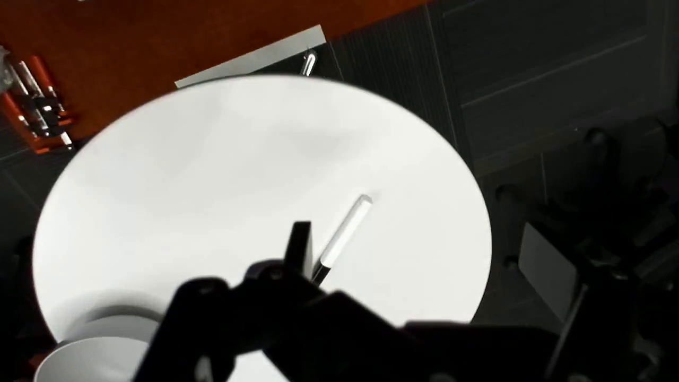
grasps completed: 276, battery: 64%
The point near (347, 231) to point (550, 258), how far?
374 millimetres.

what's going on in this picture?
a dark gripper is over a round white tabletop with a slim white and black stick-like object and a white round container on it, with a reddish-brown surface and a dark floor around it.

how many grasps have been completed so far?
276 grasps have been completed.

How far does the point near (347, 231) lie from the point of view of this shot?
504 millimetres.

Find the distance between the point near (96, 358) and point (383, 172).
424 millimetres.

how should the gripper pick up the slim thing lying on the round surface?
gently pinch it across its middle

